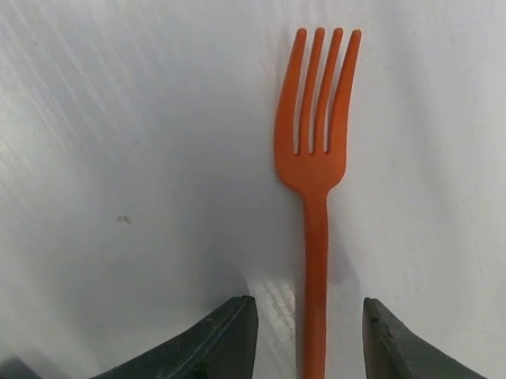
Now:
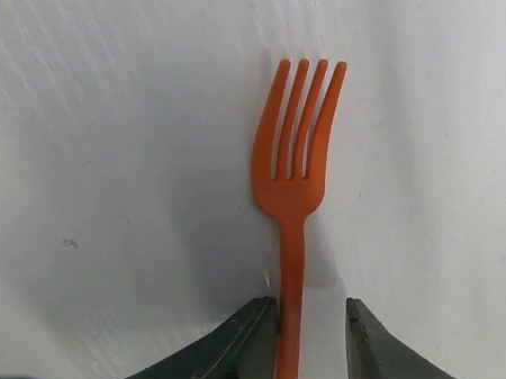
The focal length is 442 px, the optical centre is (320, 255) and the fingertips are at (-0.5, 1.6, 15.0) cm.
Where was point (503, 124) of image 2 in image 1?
out of view
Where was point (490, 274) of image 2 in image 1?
out of view
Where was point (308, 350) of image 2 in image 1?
[334, 337]
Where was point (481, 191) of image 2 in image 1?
out of view
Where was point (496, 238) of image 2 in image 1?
out of view
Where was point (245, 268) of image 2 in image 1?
[270, 247]
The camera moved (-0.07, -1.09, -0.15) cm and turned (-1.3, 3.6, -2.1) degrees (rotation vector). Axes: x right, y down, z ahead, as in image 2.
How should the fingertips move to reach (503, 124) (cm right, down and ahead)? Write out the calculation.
Same point in image 1: out of view, so can't triangulate
Depth by eye ≈ 15.2 cm
Right of the camera = (x - centre x) · depth / focal length = (503 - 320) · 15.2 / 442 = 6.3 cm
Down from the camera = (y - centre y) · depth / focal length = (124 - 255) · 15.2 / 442 = -4.5 cm
From the fingertips = (right, down, depth) - fingertips = (6.3, -4.5, 15.2) - (-0.5, 1.6, 15.0) = (6.8, -6.1, 0.2) cm
Is that point where the fingertips would close? no
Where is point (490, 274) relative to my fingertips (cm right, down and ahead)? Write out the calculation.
Same point in image 1: out of view, so can't triangulate
Depth by eye ≈ 18.5 cm
Right of the camera = (x - centre x) · depth / focal length = (490 - 320) · 18.5 / 442 = 7.1 cm
Down from the camera = (y - centre y) · depth / focal length = (274 - 255) · 18.5 / 442 = 0.8 cm
From the fingertips = (right, down, depth) - fingertips = (7.1, 0.8, 18.5) - (-0.5, 1.6, 15.0) = (7.6, -0.8, 3.5) cm
Is that point where the fingertips would close? no
